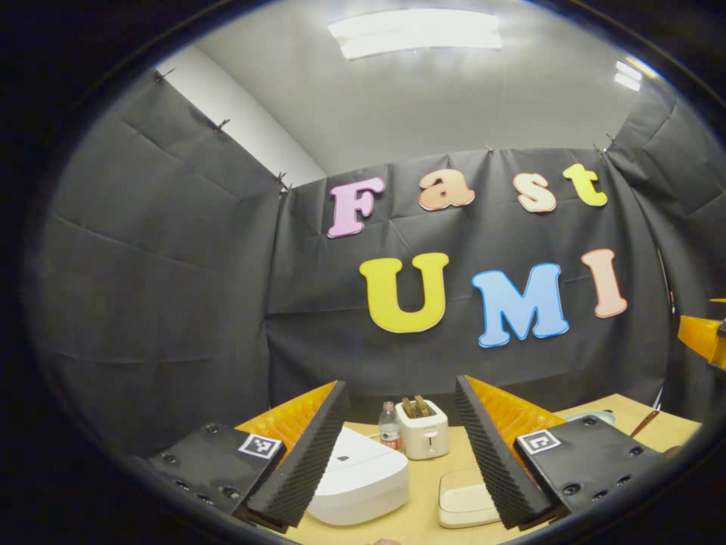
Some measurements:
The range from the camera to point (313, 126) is 95 in.
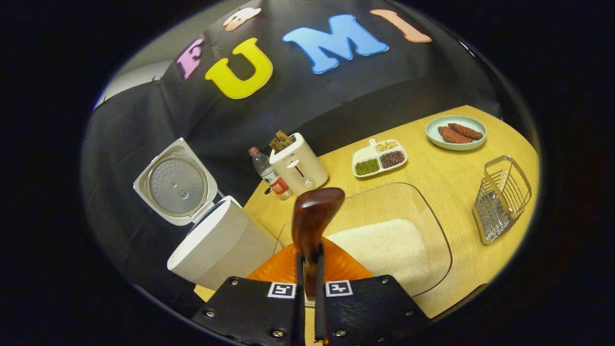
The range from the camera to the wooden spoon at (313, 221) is 3 in.
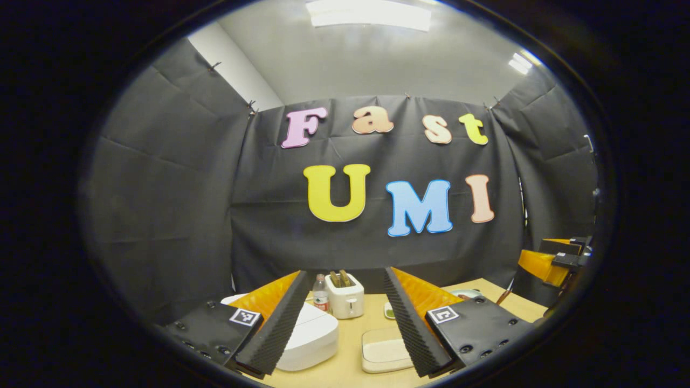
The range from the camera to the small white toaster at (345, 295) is 18 in.
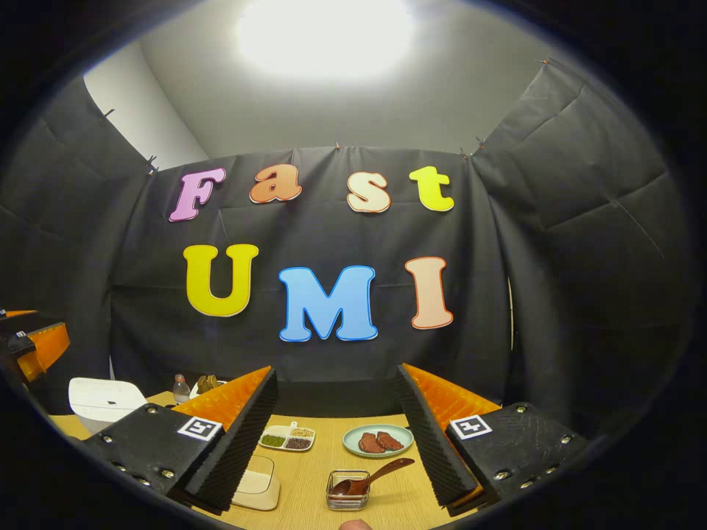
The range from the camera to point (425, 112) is 66 in.
